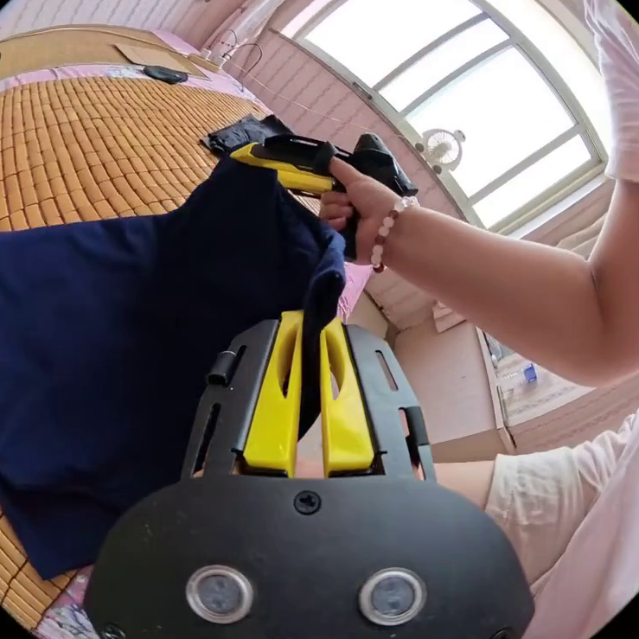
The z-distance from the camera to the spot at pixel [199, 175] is 0.462 meters.
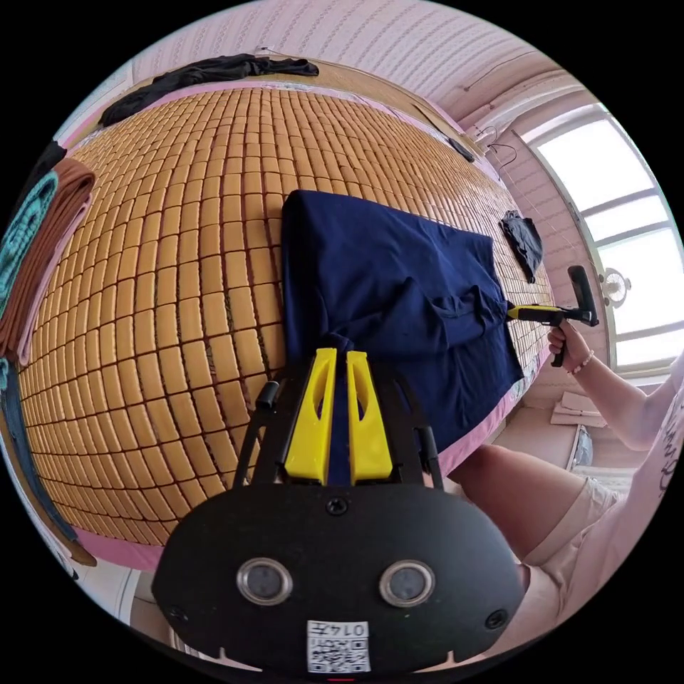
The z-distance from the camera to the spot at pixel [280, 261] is 0.194 meters.
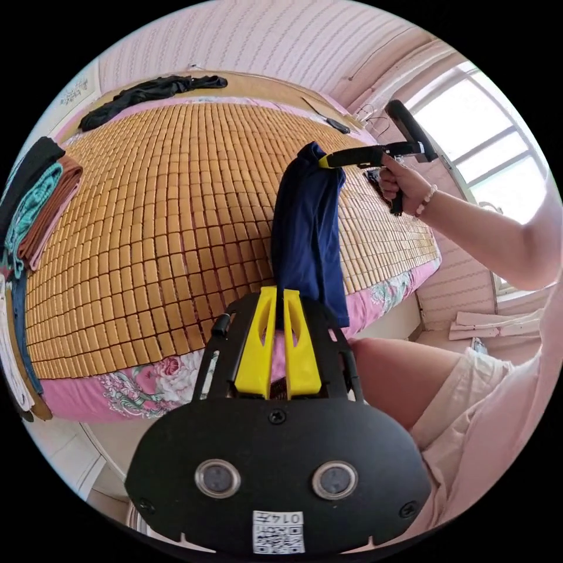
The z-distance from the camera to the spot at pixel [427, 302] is 1.709 meters.
